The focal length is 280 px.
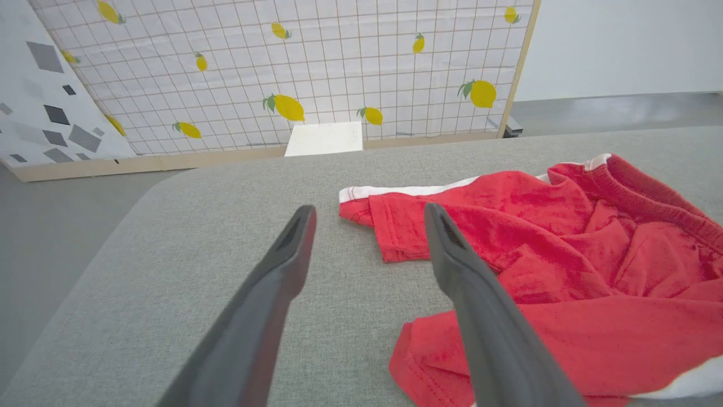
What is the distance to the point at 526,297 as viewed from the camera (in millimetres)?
190

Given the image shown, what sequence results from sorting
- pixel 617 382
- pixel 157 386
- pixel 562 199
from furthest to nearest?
pixel 562 199 → pixel 157 386 → pixel 617 382

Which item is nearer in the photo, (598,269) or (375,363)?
(375,363)

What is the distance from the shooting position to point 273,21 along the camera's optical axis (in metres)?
0.682

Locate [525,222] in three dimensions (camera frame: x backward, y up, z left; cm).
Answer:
(-21.6, -2.5, -13.0)

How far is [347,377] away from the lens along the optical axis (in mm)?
185

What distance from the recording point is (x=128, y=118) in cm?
84.9

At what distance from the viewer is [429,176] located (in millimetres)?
333

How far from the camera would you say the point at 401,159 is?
0.373 m

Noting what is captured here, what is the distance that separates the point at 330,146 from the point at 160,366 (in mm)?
650

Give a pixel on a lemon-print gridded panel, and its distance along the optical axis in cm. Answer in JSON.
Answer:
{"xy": [316, 68], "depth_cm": 76.4}

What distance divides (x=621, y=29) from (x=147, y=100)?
5.050ft

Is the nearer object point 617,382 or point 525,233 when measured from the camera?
point 617,382

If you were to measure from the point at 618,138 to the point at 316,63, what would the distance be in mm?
675

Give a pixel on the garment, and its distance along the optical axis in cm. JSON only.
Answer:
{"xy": [565, 265], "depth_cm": 20.4}

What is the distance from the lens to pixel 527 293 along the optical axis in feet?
0.622

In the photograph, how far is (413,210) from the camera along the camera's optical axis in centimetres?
25.1

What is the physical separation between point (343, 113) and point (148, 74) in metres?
0.561

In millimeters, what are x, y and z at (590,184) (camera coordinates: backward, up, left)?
(-258, 6, -221)
